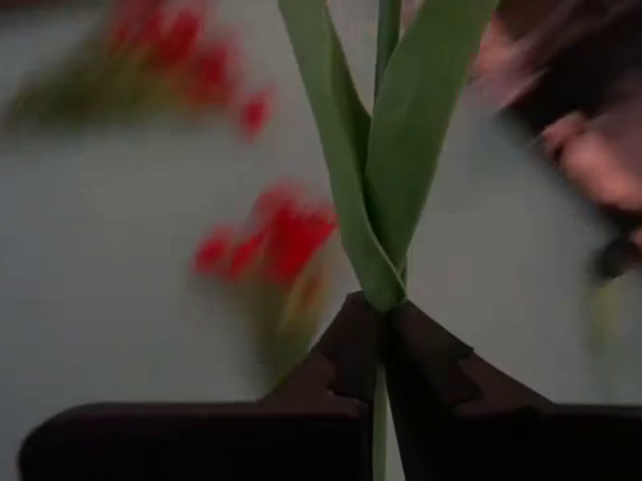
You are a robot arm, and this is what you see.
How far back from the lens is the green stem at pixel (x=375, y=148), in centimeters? I'd say 8.9cm.
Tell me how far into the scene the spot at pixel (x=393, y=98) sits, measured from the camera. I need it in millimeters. It's 85mm away.
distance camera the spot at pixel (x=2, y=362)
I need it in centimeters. It's about 27.0cm away.
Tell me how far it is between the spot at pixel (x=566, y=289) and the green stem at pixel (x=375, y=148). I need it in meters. Somewhere around 0.495m.
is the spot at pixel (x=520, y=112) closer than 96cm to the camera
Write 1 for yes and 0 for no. 1
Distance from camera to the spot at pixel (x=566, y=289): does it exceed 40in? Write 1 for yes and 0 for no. 0
